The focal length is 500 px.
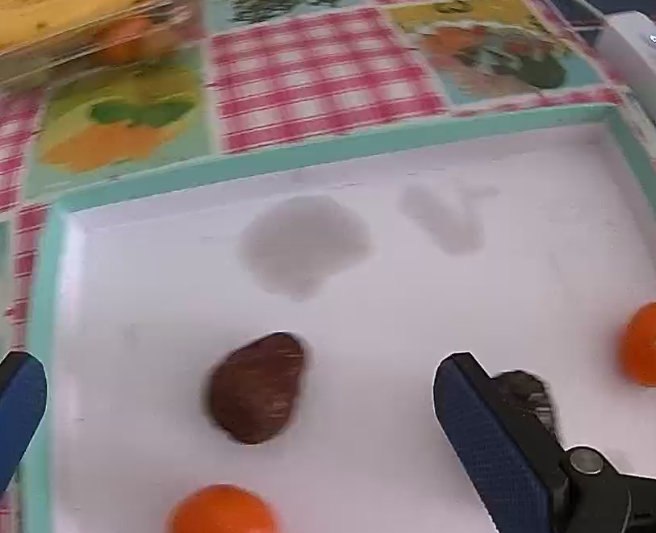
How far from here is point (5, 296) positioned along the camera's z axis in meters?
0.220

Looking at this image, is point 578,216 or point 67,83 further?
point 67,83

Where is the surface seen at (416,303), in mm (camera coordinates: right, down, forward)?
(38, 16, 211)

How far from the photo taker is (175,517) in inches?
5.91

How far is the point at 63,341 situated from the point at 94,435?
0.150 ft

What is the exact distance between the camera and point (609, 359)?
0.644 ft

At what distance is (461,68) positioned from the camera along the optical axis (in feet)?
0.895

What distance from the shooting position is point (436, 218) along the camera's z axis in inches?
9.01

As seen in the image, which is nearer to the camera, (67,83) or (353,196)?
(353,196)

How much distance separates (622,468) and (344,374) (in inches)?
5.25

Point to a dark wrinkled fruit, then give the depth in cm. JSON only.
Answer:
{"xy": [258, 397], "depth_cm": 16.8}

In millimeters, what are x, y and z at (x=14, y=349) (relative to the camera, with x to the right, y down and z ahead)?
(-152, 45, 207)

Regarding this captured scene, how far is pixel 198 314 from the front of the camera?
8.29 inches

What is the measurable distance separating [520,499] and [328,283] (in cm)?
14.8

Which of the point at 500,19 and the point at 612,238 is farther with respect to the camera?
the point at 500,19

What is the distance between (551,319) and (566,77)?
0.159 metres

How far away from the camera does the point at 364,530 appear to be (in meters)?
0.171

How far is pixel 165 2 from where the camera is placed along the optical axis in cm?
23.8
